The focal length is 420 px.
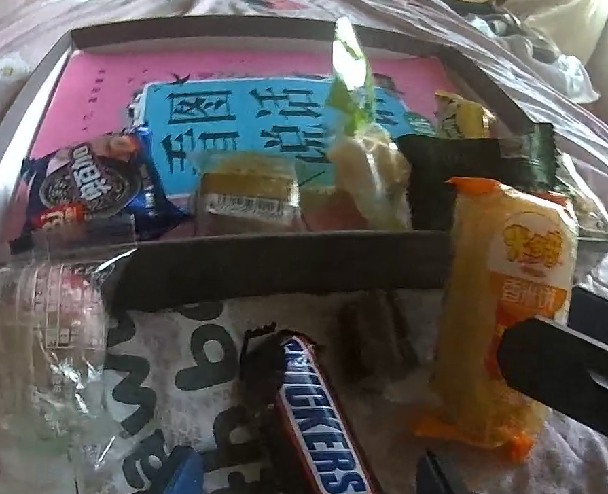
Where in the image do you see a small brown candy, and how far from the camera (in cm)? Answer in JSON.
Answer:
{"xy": [377, 336], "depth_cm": 13.5}

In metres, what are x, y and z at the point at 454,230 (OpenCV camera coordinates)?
(0.051, -0.007, 0.137)

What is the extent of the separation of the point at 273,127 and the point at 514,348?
17.3 centimetres

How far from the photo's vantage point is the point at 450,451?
5.00 inches

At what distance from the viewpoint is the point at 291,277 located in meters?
0.144

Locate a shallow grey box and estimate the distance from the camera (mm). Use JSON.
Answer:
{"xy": [282, 274], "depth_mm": 142}

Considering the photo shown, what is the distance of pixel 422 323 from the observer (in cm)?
16.0

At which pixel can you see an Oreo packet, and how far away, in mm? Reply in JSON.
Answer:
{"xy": [92, 193], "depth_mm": 139}

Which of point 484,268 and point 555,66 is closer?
point 484,268

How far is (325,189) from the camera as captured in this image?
19.1cm

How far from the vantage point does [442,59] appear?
12.55 inches

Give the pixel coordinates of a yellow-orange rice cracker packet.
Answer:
(506, 315)

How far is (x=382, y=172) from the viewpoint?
166 millimetres

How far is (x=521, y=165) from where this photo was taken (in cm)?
15.4

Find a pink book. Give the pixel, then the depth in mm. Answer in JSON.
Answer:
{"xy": [255, 84], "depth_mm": 255}

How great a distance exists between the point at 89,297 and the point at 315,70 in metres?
0.242

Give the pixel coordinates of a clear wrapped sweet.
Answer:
[44,349]

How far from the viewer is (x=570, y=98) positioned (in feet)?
3.599

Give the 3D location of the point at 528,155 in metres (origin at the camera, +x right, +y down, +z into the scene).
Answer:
(0.091, -0.043, 0.155)

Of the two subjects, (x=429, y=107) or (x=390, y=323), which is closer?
(x=390, y=323)

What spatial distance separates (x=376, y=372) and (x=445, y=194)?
0.246 feet

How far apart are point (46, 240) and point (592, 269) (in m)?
0.252

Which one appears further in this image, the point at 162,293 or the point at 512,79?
the point at 512,79
